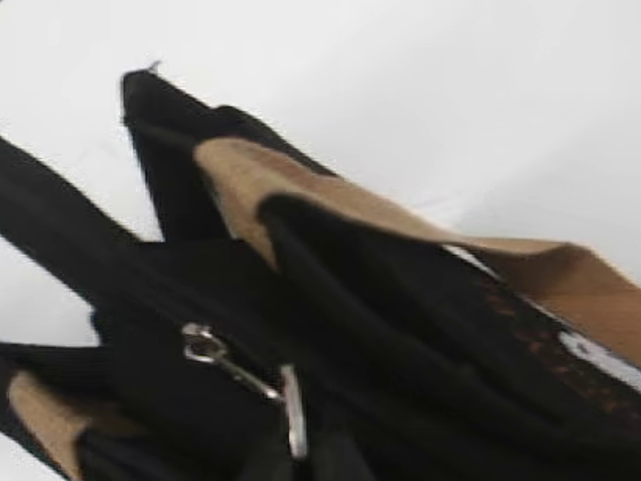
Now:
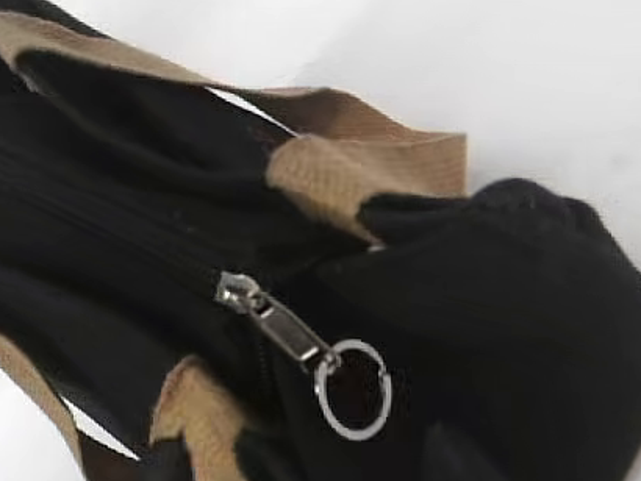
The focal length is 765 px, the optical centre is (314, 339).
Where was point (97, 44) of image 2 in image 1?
[327, 185]
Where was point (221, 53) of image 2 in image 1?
[371, 161]
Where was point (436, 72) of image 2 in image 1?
[635, 217]
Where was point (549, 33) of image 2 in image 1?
out of view
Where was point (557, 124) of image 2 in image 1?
out of view
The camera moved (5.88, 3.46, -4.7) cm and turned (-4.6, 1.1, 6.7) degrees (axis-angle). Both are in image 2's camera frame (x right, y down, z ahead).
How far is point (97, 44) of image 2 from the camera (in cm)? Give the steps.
In image 1: (327, 185)
Lens distortion: small
Corrected for the turn = (327, 185) rotated by (4.6, -1.1, -6.7) degrees = (290, 120)
Disparity in x = 290 - 97 = 193 px
Pixels from centre = 290 - 314 = -24 px
Depth = (focal length * move right - pixels from centre * move ahead) / disparity = (765 * 5.88 - (-24) * (-4.7)) / 193 = (4498.2 - 112.8) / 193 = 4385.4 / 193 = 22.7 cm
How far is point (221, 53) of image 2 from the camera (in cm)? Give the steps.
In image 1: (371, 161)
Lens distortion: small
Corrected for the turn = (371, 161) rotated by (4.6, -1.1, -6.7) degrees = (332, 90)
Disparity in x = 332 - 221 = 111 px
Pixels from centre = 332 - 314 = 18 px
Depth = (focal length * move right - pixels from centre * move ahead) / disparity = (765 * 5.88 - 18 * (-4.7)) / 111 = (4498.2 - (-84.6)) / 111 = 4582.8 / 111 = 41.3 cm
